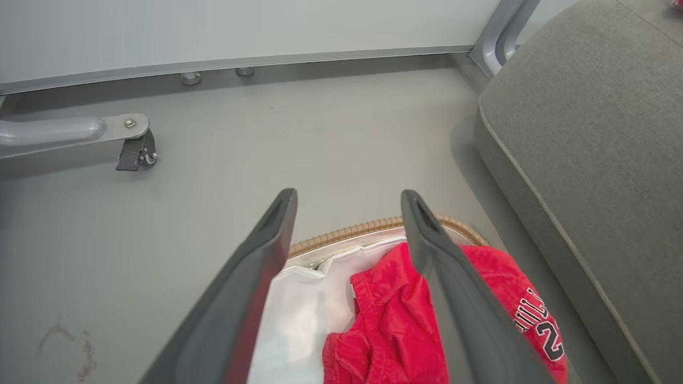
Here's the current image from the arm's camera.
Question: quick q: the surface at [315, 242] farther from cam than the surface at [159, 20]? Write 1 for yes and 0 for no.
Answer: 0

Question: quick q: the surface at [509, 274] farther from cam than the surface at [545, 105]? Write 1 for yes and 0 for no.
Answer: 0

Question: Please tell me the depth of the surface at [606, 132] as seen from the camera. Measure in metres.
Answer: 0.282 m.

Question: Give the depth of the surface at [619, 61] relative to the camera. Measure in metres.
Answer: 0.266 m.

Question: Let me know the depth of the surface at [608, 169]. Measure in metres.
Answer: 0.286 m.

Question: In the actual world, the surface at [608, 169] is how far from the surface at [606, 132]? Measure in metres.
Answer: 0.042 m.

